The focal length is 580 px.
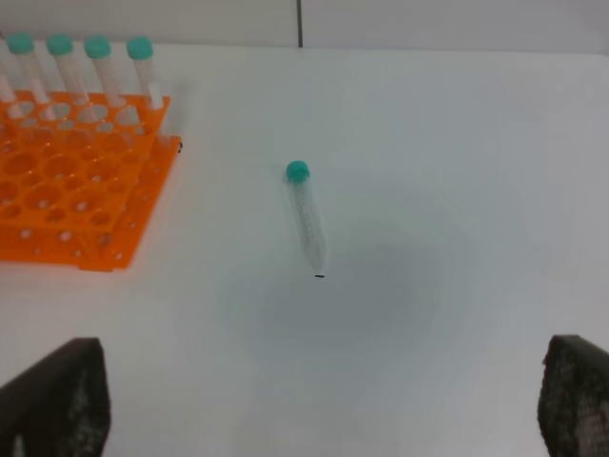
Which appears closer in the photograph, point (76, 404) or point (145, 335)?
point (76, 404)

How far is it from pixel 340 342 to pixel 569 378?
32.0 centimetres

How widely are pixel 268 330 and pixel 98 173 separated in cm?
19.7

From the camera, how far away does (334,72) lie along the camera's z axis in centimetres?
64.0

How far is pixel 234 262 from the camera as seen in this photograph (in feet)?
1.536

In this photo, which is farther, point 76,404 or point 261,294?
point 261,294

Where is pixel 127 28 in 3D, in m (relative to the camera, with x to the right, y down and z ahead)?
(-0.207, -0.234, 0.679)

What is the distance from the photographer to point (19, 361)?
0.411 meters

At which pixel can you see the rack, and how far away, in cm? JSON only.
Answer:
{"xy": [68, 190], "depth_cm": 45.9}

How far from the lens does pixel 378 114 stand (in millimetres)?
593

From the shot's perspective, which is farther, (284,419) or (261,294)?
(261,294)

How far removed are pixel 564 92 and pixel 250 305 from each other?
1.352 ft

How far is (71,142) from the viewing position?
51.1 centimetres

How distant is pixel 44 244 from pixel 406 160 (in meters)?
0.323

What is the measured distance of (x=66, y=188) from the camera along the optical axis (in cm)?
46.1

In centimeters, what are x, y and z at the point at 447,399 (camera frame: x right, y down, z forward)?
(9.5, 11.5, 39.4)

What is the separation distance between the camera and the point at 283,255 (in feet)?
1.552

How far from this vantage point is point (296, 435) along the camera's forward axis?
14.82 inches
